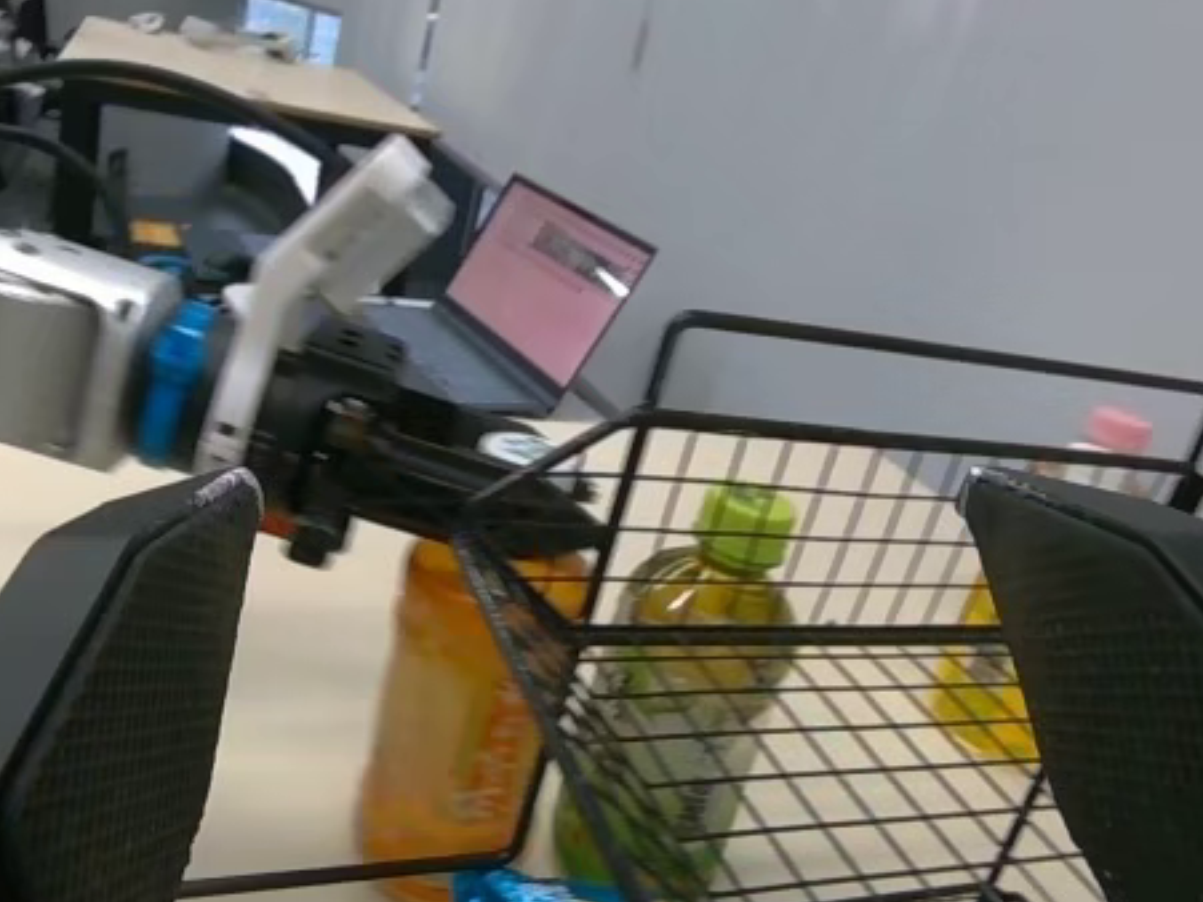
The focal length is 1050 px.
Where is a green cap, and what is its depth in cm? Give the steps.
Location: (742, 527)
Edges: (733, 568), (753, 490)
Apparent size = √((753 − 733)² + (568 − 490)²) = 81 px
True size ≈ 2.5 cm
Depth = focal length × true size ÷ apparent size = 1050 × 2.5 ÷ 81 = 32.4 cm
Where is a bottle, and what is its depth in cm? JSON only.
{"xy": [684, 705], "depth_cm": 31.5}
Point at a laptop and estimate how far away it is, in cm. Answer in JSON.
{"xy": [548, 273], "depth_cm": 113.8}
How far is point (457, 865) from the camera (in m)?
0.334
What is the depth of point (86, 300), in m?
0.273
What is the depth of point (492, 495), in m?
0.257
